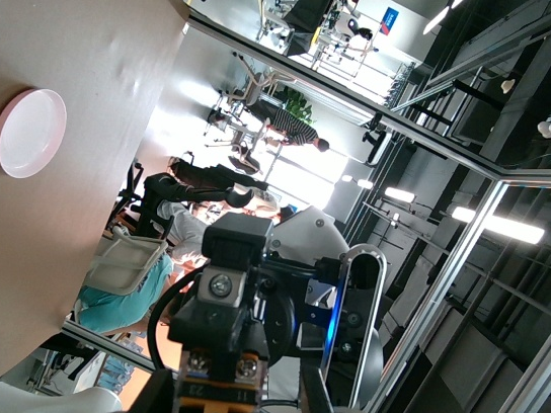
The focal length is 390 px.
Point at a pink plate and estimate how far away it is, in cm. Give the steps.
Pixel: (29, 129)
Endpoints: (8, 174), (50, 90)
Size in pixels = √((50 − 8)² + (174 − 90)²) = 94 px
Real size ≈ 17.6 cm
Depth = focal length × real size / size in pixels = 390 × 17.6 / 94 = 73.0 cm
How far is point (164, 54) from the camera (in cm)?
117.1
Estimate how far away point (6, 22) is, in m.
0.59
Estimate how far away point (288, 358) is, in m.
0.29
